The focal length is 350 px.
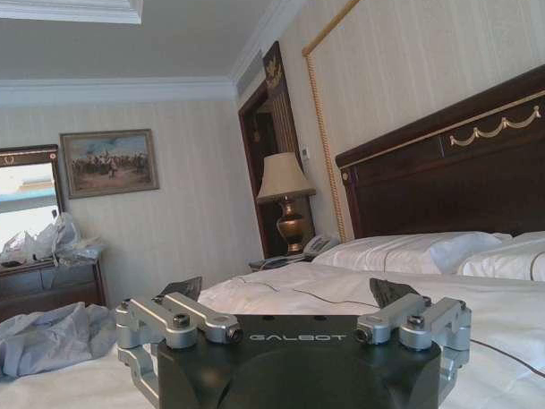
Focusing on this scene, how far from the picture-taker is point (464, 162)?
4.632ft

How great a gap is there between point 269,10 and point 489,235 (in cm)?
231.5

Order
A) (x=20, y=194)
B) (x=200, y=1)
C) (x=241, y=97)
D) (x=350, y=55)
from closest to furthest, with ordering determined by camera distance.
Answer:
1. (x=350, y=55)
2. (x=200, y=1)
3. (x=20, y=194)
4. (x=241, y=97)

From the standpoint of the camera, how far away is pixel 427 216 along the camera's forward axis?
1624 mm

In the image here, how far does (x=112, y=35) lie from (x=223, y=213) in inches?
73.57

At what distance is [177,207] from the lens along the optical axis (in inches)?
138.12

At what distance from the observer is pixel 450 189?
148.9 cm

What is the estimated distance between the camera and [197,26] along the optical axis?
9.195ft

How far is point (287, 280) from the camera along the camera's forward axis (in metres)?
1.23

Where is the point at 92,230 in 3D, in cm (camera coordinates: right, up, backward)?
(-166.0, -23.9, -319.7)

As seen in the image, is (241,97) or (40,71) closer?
(40,71)

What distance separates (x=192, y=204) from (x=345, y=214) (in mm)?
1817

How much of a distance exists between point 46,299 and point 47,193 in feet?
3.21

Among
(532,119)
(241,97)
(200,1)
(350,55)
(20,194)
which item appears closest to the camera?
(532,119)

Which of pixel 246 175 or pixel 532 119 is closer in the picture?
pixel 532 119

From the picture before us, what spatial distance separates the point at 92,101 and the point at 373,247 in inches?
120.03

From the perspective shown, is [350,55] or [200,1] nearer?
[350,55]

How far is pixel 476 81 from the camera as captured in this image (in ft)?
4.45

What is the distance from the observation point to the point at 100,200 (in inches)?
127.90

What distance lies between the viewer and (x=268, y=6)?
2.71 m

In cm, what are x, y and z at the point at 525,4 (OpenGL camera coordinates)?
(84.4, 66.6, -116.8)

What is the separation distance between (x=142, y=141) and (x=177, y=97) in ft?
2.00

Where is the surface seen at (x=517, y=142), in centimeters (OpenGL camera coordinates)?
(84.9, 21.4, -121.0)
